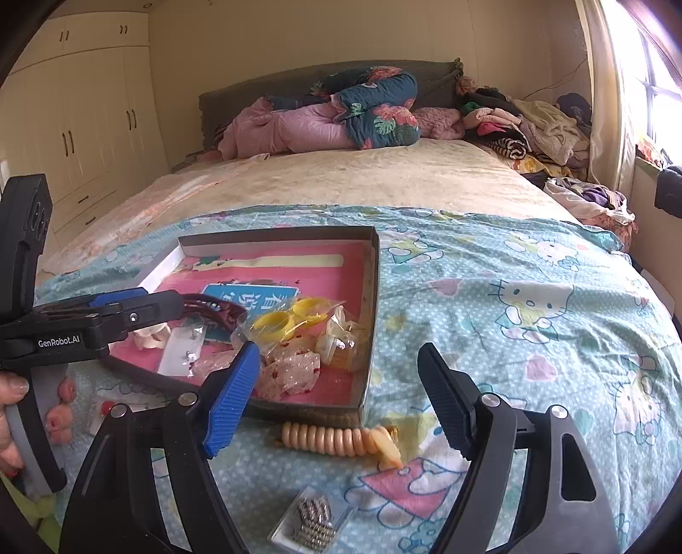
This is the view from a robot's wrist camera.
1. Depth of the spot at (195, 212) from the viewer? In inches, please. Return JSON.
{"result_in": 21.8}
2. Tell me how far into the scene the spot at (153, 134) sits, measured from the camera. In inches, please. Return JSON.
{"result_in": 77.2}
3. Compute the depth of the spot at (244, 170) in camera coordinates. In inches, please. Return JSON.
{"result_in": 36.5}
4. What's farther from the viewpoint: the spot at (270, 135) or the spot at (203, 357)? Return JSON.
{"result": "spot at (270, 135)"}
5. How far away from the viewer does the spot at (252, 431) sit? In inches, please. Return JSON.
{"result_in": 5.8}
